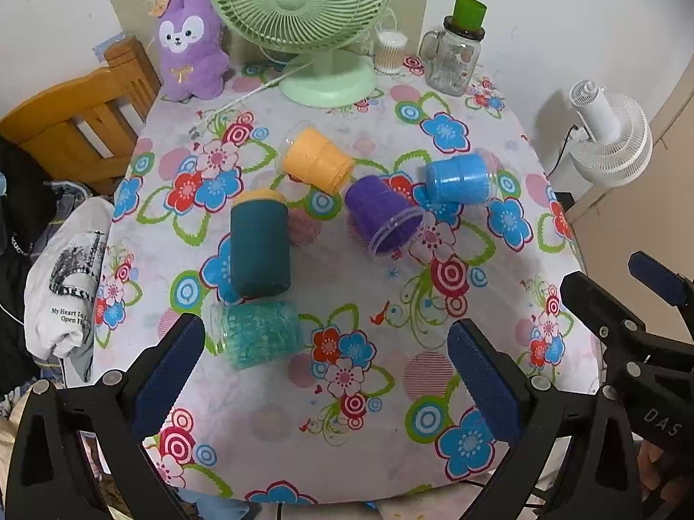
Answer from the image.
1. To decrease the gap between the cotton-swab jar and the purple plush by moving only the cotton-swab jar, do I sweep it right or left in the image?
left
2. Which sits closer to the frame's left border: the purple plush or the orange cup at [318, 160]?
the purple plush
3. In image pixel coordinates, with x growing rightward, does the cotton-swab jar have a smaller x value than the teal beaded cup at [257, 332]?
no
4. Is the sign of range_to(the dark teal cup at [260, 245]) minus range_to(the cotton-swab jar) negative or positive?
negative
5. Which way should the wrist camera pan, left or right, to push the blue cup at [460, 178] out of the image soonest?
left
